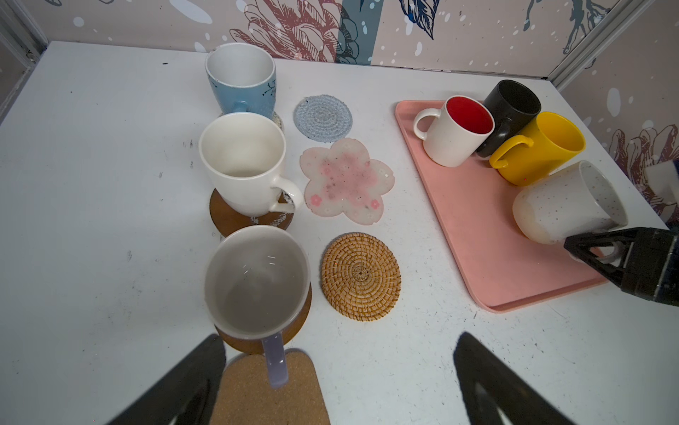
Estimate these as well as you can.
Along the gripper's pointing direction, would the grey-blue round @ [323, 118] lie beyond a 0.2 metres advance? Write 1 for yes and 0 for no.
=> 1
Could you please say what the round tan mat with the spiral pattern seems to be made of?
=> Woven wicker or straw.
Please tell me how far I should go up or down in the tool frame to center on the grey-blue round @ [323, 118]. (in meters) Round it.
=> up by 0.03 metres
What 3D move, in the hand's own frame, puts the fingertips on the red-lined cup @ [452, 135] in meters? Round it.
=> right by 0.18 metres, then up by 0.01 metres, then forward by 0.32 metres
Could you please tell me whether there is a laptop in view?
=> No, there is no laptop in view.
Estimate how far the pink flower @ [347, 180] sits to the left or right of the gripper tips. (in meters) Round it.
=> right by 0.02 metres
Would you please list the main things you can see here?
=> Mugs, coasters, a pink tray, a white table, patterned wall and dark gripper parts.
